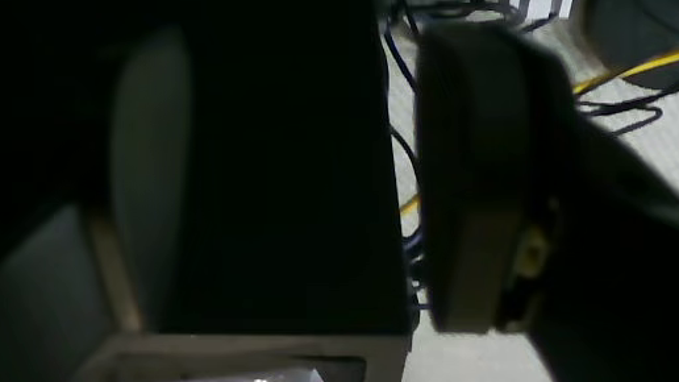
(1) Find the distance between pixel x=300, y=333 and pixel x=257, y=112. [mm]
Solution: 109 millimetres
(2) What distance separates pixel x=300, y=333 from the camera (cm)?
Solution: 25.3 centimetres
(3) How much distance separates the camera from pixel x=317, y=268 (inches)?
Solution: 10.5 inches
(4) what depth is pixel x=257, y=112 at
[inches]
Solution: 12.5 inches
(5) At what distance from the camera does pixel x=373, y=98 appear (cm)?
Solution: 32.5 centimetres
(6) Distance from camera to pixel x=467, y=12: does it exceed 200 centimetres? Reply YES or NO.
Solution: NO
